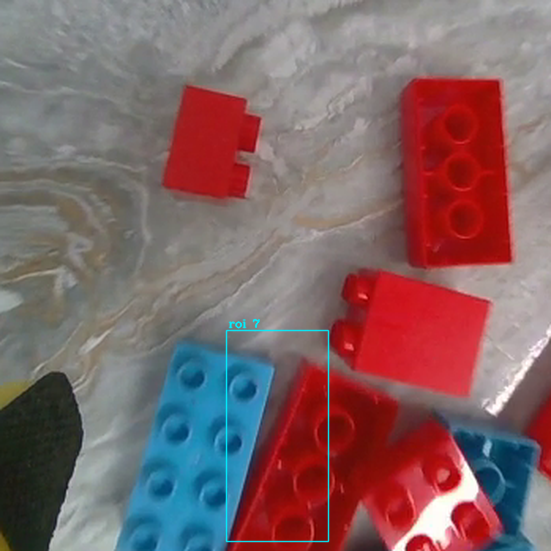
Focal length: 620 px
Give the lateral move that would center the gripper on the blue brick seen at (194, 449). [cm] 5.3 left
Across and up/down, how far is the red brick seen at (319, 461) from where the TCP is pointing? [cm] 1.6 left, 8.8 down
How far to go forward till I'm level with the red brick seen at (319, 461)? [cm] 6.6
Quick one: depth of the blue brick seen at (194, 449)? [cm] 18.6
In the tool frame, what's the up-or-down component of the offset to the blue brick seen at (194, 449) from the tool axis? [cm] 8.1 down
